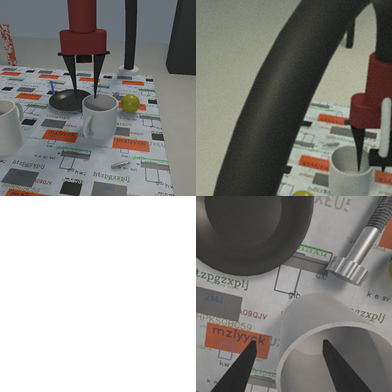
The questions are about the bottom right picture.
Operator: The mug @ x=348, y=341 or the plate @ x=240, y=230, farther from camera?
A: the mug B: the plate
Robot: A
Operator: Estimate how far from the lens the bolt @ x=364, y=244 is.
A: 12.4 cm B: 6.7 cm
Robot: A
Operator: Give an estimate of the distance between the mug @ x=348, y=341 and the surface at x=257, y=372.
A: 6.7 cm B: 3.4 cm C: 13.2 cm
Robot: C
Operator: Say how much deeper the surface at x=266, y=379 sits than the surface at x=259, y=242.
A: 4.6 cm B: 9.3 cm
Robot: A
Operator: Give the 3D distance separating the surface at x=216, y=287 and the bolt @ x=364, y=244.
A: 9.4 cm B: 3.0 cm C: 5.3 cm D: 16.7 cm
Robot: D
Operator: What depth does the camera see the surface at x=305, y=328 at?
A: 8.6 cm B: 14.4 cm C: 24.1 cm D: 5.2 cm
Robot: A
